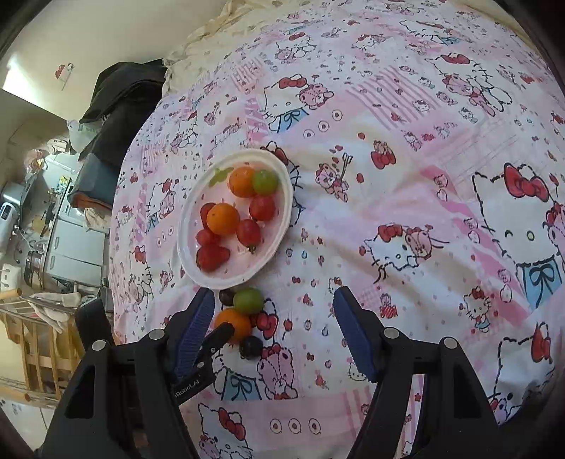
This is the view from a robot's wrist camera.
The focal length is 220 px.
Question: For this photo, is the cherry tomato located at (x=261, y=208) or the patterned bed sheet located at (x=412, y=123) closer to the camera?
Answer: The patterned bed sheet.

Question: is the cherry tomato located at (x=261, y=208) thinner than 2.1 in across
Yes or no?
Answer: Yes.

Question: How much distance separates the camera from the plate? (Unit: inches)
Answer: 10.6 in.

